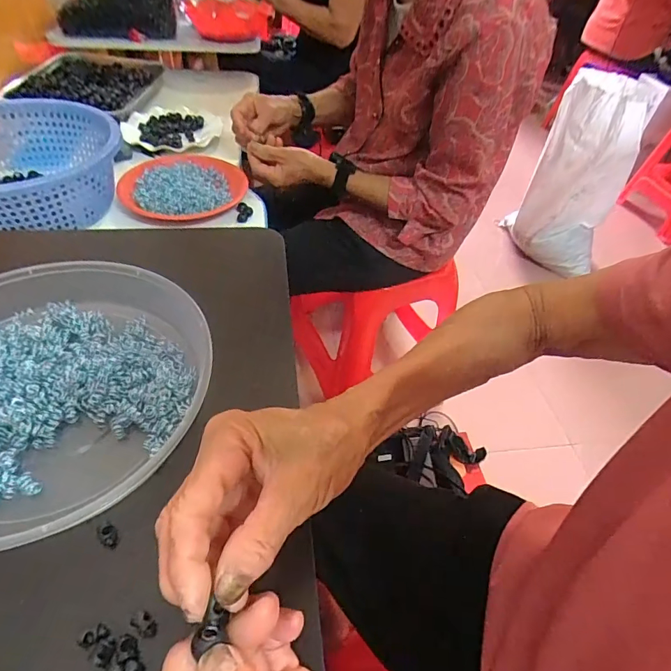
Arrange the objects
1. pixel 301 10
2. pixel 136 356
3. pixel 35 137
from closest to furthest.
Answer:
pixel 136 356, pixel 35 137, pixel 301 10

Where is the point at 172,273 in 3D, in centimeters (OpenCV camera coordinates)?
(-19.8, -7.5, 53.1)

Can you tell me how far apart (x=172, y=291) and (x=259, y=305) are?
0.664ft

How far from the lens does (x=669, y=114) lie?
200.3cm

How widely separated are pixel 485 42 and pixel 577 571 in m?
0.543

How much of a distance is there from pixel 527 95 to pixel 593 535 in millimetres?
586

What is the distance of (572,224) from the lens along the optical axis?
1.621 metres

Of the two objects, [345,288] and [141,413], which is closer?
[141,413]

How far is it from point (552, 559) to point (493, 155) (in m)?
0.553

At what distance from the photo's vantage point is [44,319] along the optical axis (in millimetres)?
370

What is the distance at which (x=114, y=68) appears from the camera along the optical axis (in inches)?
40.80

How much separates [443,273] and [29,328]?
775 millimetres

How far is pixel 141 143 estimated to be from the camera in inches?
32.02

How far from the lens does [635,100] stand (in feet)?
4.097

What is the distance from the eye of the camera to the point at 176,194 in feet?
2.209

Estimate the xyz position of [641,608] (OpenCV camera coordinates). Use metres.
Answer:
(0.163, 0.145, 0.233)

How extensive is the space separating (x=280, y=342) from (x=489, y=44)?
443 mm

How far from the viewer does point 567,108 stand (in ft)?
4.389

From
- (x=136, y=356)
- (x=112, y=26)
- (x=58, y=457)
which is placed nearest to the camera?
(x=58, y=457)

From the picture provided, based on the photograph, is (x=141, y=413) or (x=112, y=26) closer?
(x=141, y=413)

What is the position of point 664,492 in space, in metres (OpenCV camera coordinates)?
(0.181, 0.086, 0.240)

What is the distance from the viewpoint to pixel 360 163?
805 mm

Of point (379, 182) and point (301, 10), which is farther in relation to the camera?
point (301, 10)
